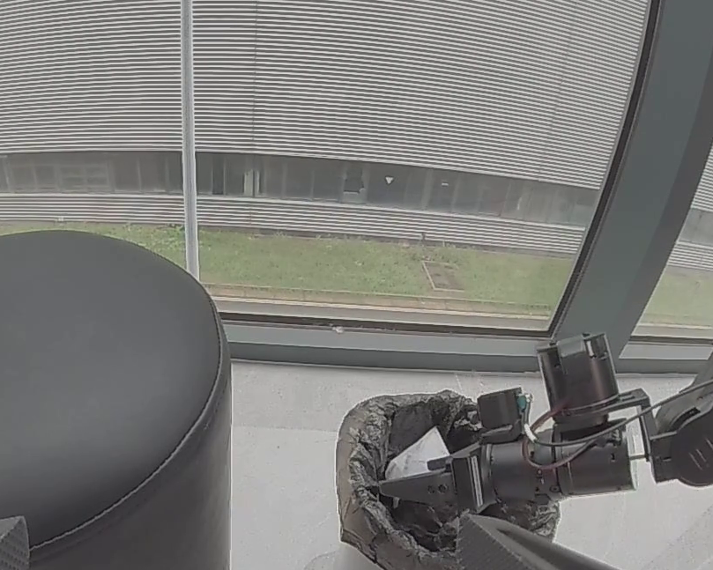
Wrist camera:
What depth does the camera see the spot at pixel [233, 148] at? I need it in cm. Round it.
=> around 76 centimeters
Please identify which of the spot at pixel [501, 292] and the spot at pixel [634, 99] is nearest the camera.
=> the spot at pixel [634, 99]
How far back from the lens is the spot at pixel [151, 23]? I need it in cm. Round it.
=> around 63 centimeters
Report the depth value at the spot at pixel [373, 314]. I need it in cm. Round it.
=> around 98 centimeters
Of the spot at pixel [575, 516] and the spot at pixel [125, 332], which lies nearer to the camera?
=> the spot at pixel [125, 332]
